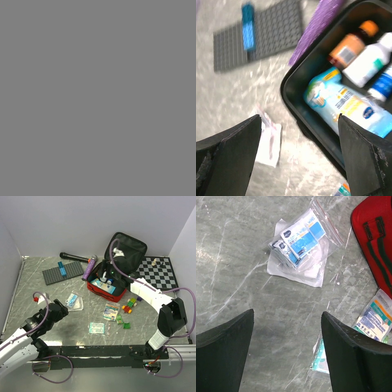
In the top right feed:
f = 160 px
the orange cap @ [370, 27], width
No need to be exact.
0.03 m.
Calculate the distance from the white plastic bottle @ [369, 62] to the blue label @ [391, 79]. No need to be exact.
0.04 m.
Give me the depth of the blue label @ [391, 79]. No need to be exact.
0.26 m.
